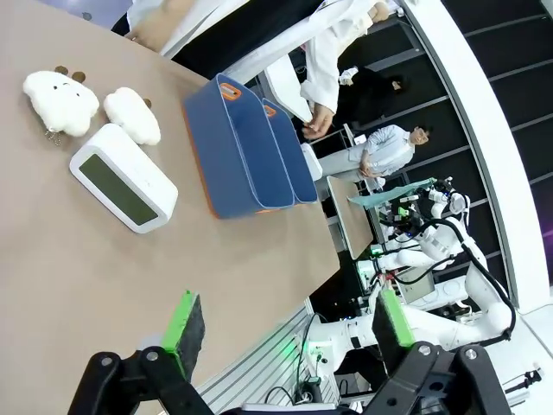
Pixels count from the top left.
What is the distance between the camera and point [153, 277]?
39.4 cm
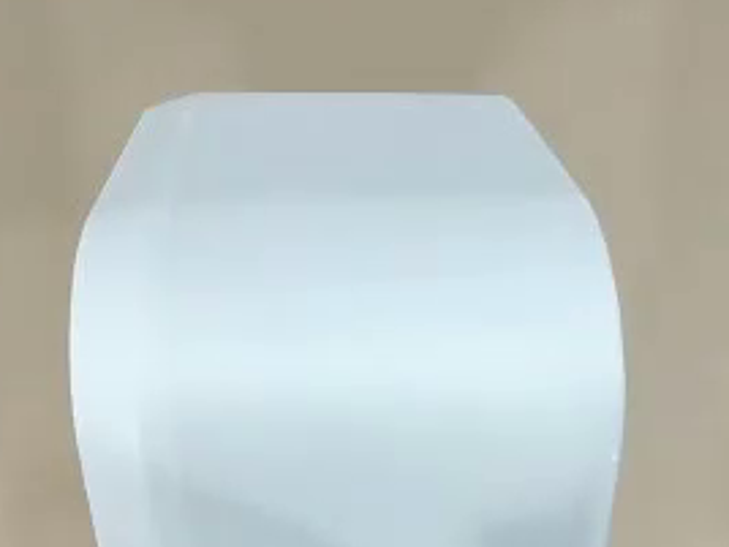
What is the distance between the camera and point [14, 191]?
21.9 cm
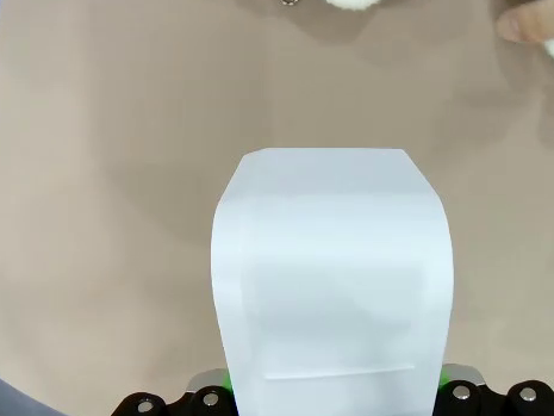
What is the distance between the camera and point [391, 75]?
19.7 cm
